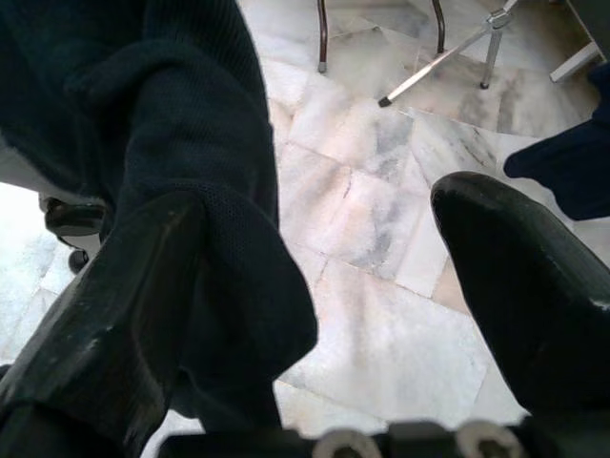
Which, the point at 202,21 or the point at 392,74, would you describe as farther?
the point at 392,74

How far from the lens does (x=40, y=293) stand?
0.736 m

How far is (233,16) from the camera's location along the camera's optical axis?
11.5cm

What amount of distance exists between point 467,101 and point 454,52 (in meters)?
0.242

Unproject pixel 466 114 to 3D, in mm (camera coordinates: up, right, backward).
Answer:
(335, 494, -1165)

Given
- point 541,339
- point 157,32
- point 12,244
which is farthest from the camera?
point 12,244

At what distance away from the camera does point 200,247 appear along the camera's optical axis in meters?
0.089

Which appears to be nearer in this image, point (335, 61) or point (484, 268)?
point (484, 268)

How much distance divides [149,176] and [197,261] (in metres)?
0.027

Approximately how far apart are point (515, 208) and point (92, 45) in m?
0.115

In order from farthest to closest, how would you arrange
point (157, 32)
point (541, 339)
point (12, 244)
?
point (12, 244) → point (157, 32) → point (541, 339)

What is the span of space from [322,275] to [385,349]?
8.63 inches

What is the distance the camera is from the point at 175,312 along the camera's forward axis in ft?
0.239

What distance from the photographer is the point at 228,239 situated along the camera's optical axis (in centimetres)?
9.3

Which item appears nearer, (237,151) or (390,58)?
(237,151)

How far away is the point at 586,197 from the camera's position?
0.918 meters

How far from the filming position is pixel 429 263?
3.160 ft

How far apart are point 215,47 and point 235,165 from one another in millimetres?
34

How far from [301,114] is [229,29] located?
0.948m

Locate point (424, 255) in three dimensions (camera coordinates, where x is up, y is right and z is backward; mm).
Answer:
(-77, 303, -968)

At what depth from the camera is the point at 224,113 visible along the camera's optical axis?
10.5cm

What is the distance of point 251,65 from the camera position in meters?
0.121

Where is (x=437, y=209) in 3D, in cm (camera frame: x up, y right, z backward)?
(0.4, 3.5, -10.2)
